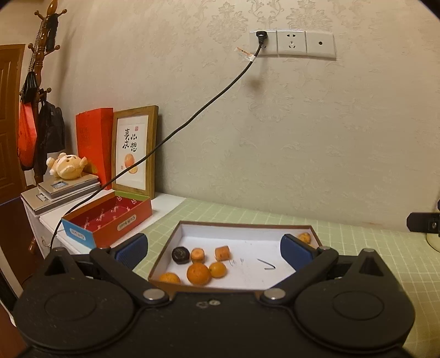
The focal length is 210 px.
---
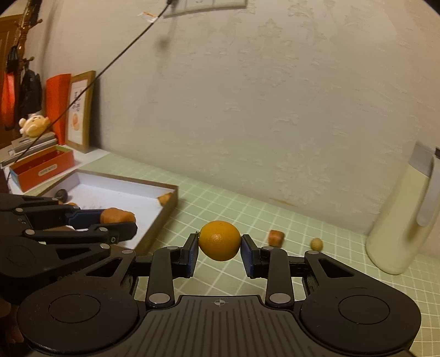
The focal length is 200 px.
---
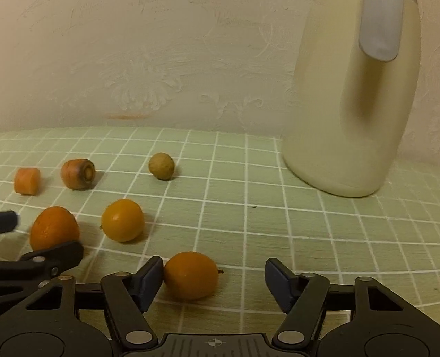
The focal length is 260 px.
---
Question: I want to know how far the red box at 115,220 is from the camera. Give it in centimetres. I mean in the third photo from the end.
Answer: about 47.3 cm

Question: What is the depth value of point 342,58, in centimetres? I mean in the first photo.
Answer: about 42.0 cm

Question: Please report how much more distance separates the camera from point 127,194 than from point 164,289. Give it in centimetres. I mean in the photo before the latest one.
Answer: about 42.0 cm

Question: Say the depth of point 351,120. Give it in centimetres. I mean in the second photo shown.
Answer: about 36.4 cm

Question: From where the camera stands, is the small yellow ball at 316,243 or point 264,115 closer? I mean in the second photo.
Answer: the small yellow ball at 316,243

